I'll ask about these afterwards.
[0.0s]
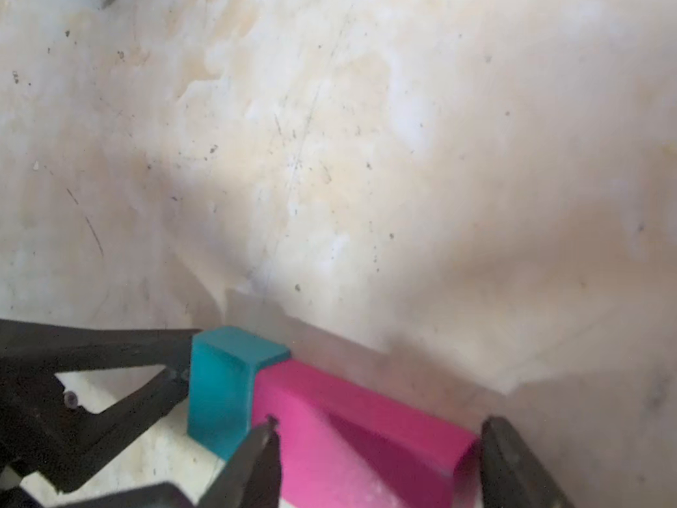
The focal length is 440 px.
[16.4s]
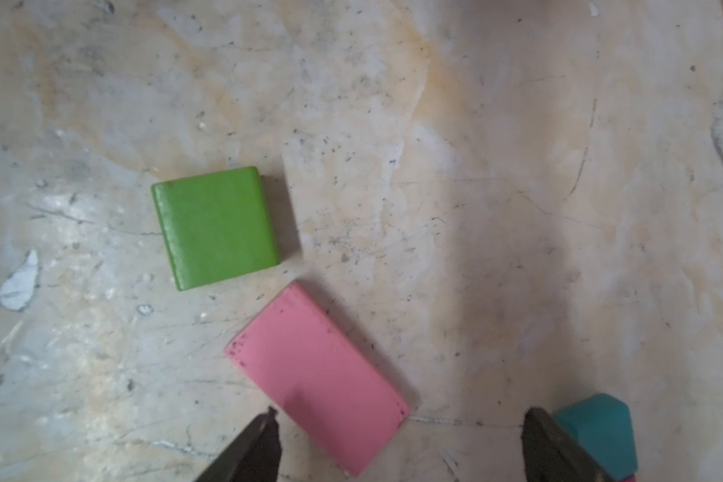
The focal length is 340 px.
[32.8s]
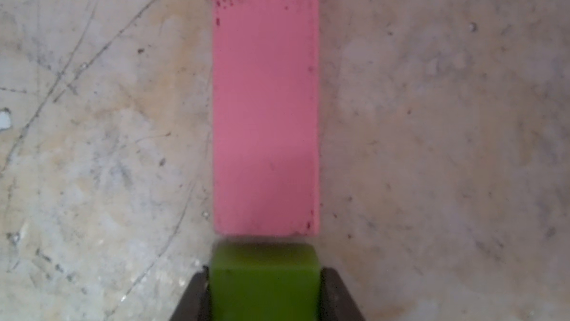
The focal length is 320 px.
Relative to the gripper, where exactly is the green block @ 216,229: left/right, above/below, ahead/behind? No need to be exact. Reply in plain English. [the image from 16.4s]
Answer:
Estimate: 6 centimeters to the left, 5 centimeters up and 3 centimeters forward.
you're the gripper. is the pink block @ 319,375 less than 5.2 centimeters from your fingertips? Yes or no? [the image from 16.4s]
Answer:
yes
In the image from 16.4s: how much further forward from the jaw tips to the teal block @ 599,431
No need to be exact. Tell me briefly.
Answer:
Approximately 3 centimeters.
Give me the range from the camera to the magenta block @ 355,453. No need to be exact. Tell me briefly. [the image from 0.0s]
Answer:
The camera is 10 centimeters from the magenta block @ 355,453.
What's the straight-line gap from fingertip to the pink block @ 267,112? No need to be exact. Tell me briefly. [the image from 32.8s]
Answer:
Looks like 5 centimeters.
